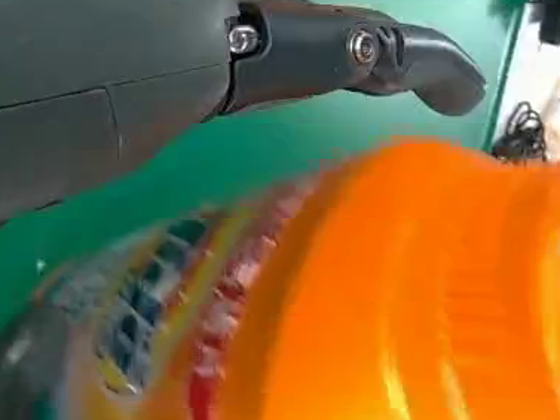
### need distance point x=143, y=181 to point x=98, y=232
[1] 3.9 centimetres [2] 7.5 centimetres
[1]

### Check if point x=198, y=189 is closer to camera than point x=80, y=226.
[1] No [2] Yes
[1]

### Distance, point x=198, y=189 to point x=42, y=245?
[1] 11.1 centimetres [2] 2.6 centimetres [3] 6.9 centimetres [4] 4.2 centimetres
[1]

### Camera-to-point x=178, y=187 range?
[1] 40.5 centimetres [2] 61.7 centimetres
[1]

